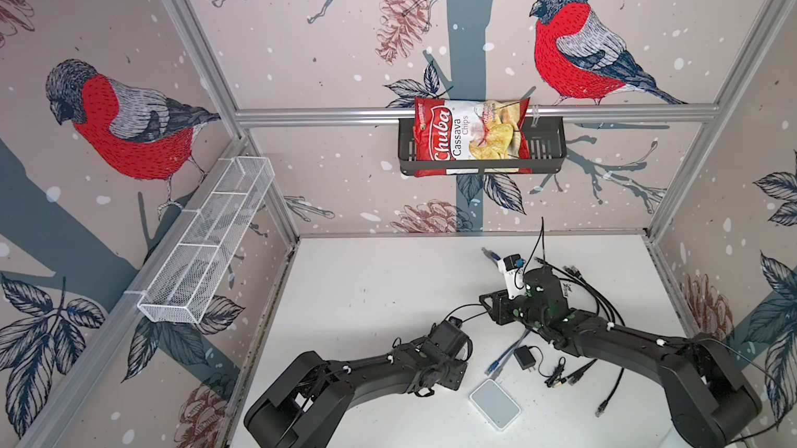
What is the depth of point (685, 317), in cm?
108.9
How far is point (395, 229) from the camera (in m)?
1.282
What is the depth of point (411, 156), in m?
0.962
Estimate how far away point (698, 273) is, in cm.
106.6
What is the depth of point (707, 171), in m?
1.038
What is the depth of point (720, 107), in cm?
94.1
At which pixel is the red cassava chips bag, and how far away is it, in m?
(444, 128), 0.907 m
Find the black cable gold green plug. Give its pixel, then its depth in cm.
(568, 269), 114.2 cm
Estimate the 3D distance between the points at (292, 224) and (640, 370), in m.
1.105
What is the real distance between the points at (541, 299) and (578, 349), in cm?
10.9
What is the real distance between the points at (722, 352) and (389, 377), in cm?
46.0
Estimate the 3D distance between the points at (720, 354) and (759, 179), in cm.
57.1
